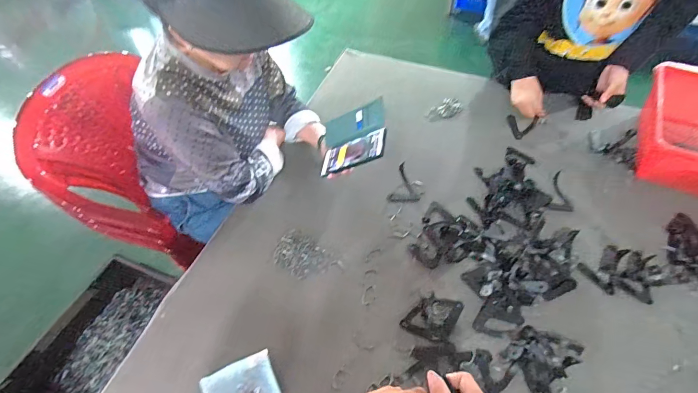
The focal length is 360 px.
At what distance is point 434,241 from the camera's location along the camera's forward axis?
76.4 cm

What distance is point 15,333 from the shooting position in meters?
1.42

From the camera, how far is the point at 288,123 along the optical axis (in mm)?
972

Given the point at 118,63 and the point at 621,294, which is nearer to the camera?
the point at 621,294

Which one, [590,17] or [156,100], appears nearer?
[156,100]

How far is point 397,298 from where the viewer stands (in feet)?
2.31

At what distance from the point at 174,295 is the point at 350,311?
14.35 inches

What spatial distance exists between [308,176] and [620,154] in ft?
2.50

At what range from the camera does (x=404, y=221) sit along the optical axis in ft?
2.66

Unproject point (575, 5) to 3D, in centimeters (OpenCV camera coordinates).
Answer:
(51.7, -43.5, 81.5)

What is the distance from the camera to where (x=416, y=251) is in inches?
30.09

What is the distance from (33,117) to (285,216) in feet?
2.34

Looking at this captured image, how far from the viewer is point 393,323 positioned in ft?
2.23

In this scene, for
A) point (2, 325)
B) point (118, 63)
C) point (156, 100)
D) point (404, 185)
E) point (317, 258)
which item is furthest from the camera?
point (2, 325)

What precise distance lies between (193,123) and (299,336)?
1.487 ft

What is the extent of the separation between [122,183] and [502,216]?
1106 millimetres

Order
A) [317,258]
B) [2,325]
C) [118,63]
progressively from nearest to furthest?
[317,258]
[118,63]
[2,325]

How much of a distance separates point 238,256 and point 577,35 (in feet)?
3.05

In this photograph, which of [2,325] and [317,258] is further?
[2,325]

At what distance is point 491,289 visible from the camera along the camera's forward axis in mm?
694

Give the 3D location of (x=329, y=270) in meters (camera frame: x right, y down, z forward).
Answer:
(-0.042, 0.155, 0.755)

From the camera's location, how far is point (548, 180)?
0.86m

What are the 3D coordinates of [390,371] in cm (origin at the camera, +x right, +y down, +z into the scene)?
(7.3, 30.9, 63.2)
